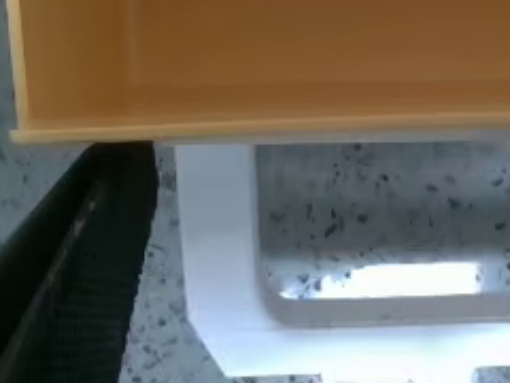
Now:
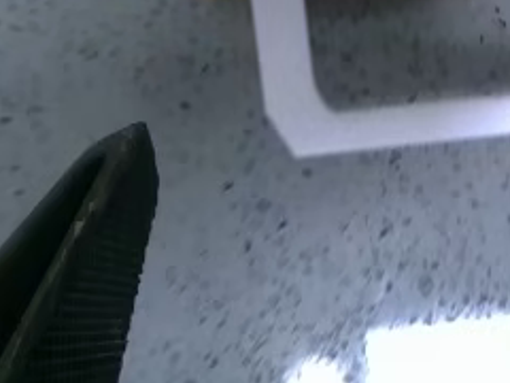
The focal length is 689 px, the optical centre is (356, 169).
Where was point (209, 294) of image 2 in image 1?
hidden
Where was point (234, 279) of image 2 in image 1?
hidden
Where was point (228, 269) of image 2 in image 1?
hidden
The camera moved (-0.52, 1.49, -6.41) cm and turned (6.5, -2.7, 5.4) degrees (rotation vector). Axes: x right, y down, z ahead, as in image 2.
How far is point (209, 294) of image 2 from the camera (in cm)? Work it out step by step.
In image 1: hidden, so can't triangulate
Depth by eye ≈ 24.4 cm
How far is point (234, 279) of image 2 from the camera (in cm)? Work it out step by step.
In image 1: hidden, so can't triangulate
Depth by eye ≈ 24.4 cm
